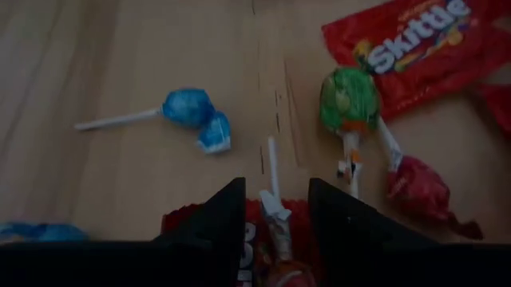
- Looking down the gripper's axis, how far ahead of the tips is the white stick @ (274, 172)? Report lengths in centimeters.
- Approximately 1.4 centimeters.
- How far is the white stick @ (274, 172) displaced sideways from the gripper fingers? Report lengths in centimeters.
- Left: 0.2 centimeters.
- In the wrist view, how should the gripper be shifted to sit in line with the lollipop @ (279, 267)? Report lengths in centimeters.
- Left: 0.2 centimeters, down: 1.6 centimeters.
